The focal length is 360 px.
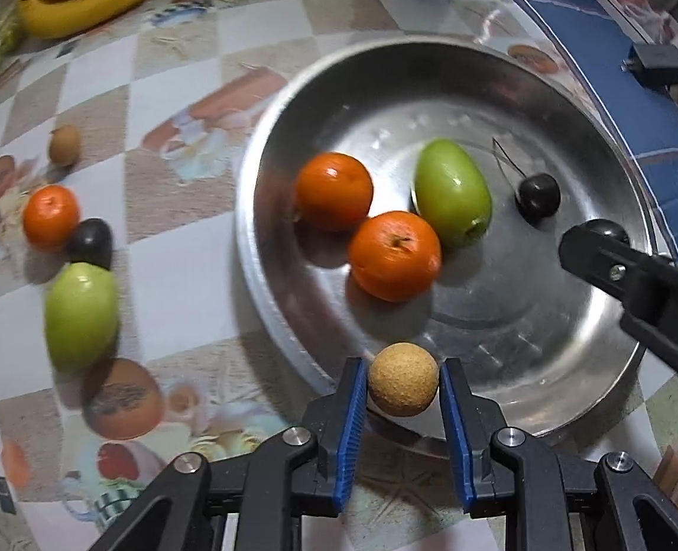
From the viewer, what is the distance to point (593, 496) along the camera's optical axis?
54 mm

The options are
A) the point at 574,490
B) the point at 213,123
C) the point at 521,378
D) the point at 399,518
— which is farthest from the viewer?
the point at 213,123

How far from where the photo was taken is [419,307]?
17.3 cm

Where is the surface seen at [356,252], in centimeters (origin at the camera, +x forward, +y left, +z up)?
(15.2, -0.7, 0.9)

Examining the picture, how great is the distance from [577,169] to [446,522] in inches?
8.99

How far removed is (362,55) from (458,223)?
111 mm

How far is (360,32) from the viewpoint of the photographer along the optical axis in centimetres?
22.1

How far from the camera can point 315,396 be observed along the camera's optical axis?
0.158 metres

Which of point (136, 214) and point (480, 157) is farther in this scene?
point (480, 157)

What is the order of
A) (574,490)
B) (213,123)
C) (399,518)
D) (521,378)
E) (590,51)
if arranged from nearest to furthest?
(574,490) → (399,518) → (521,378) → (213,123) → (590,51)

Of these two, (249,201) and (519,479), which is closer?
(519,479)

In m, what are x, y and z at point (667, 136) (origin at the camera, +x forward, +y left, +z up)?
(0.238, -0.330, 0.147)

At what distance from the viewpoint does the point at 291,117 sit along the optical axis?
6.52 inches

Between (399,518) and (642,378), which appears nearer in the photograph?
(399,518)

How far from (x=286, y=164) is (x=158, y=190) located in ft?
0.251

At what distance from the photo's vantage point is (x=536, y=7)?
26.8 cm

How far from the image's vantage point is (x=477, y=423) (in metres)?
0.080

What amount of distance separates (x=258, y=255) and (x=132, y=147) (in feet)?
0.412

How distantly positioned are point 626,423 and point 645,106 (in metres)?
0.320

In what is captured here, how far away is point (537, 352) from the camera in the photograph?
170 mm

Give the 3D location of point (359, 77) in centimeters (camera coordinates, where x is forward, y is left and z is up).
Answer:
(18.3, -0.8, 11.2)

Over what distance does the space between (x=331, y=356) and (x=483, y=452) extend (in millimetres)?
85

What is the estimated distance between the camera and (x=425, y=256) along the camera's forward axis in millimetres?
146
